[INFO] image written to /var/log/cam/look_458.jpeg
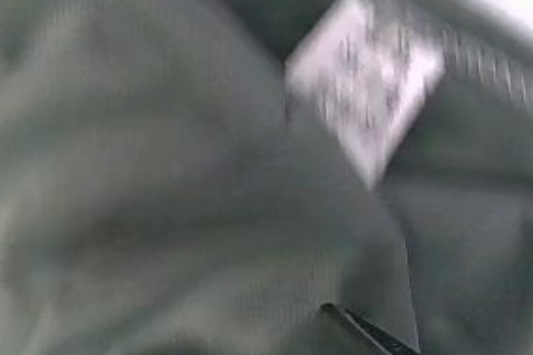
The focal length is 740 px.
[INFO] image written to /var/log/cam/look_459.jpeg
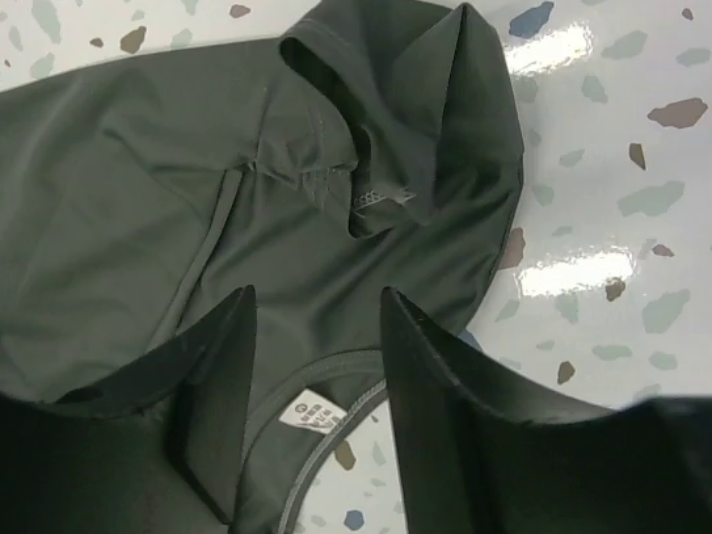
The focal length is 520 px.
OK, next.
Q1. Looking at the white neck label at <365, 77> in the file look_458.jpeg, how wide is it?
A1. around 24 millimeters

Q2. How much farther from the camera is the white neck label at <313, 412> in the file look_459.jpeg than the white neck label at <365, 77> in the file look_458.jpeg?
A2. 170 millimeters

